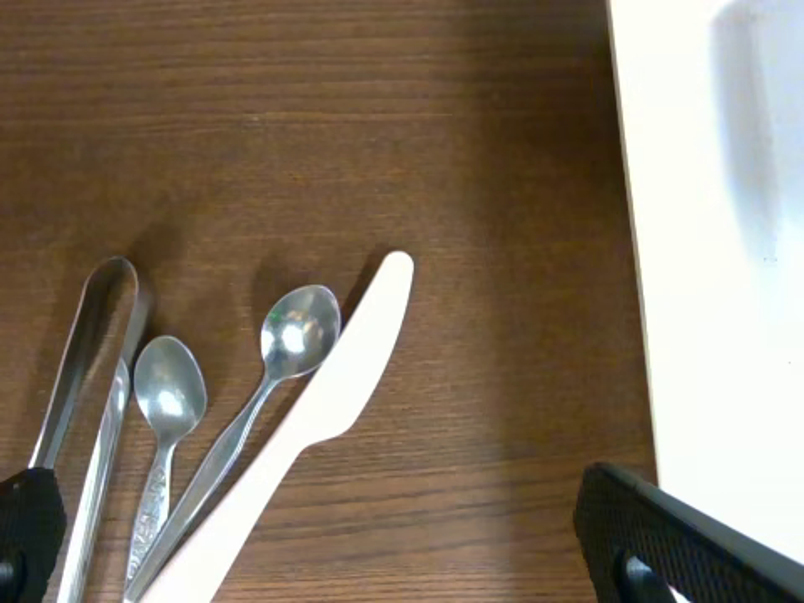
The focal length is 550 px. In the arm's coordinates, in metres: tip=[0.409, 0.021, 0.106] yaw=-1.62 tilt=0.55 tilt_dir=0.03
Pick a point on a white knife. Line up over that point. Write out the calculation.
White knife: pixel (327, 409)
Going straight down, the gripper lands at: (333, 419)
Offset right in the image ≈ -0.002 m
Offset up in the image ≈ 0.004 m
Image right, in the arm's axes = (cos(yaw), sin(yaw)) = (cos(-1.62), sin(-1.62)) = (-0.049, -0.999)
Image up, in the arm's axes = (-sin(yaw), cos(yaw)) = (0.999, -0.049)
Move = offset right * image right + offset up * image up = -0.002 * (-0.049, -0.999) + 0.004 * (0.999, -0.049) = (0.004, 0.002) m
New position = tip + move = (0.409, 0.021) + (0.004, 0.002) = (0.413, 0.023) m
Distance to move = sqrt(0.004^2 + 0.002^2) = 0.004 m
Lined up to begin with (within 0.02 m)? 0.004 < 0.02, so yes
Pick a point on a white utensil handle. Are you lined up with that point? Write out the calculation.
White utensil handle: pixel (190, 578)
Going straight down, the gripper lands at: (333, 419)
Offset right in the image ≈ -0.053 m
Offset up in the image ≈ -0.059 m
Image right, in the arm's axes = (cos(yaw), sin(yaw)) = (cos(-1.62), sin(-1.62)) = (-0.049, -0.999)
Image up, in the arm's axes = (-sin(yaw), cos(yaw)) = (0.999, -0.049)
Move = offset right * image right + offset up * image up = -0.053 * (-0.049, -0.999) + (-0.059) * (0.999, -0.049) = (-0.056, 0.056) m
New position = tip + move = (0.409, 0.021) + (-0.056, 0.056) = (0.353, 0.077) m
Distance to move = sqrt((-0.056)^2 + 0.056^2) = 0.079 m
Lined up (within 0.02 m)? 0.079 >= 0.02, so no
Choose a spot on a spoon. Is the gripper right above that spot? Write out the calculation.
Spoon: pixel (166, 379)
Going straight down, the gripper lands at: (333, 419)
Offset right in the image ≈ -0.059 m
Offset up in the image ≈ 0.016 m
Image right, in the arm's axes = (cos(yaw), sin(yaw)) = (cos(-1.62), sin(-1.62)) = (-0.049, -0.999)
Image up, in the arm's axes = (-sin(yaw), cos(yaw)) = (0.999, -0.049)
Move = offset right * image right + offset up * image up = -0.059 * (-0.049, -0.999) + 0.016 * (0.999, -0.049) = (0.019, 0.058) m
New position = tip + move = (0.409, 0.021) + (0.019, 0.058) = (0.428, 0.079) m
Distance to move = sqrt(0.019^2 + 0.058^2) = 0.061 m
Lined up (within 0.02 m)? 0.061 >= 0.02, so no
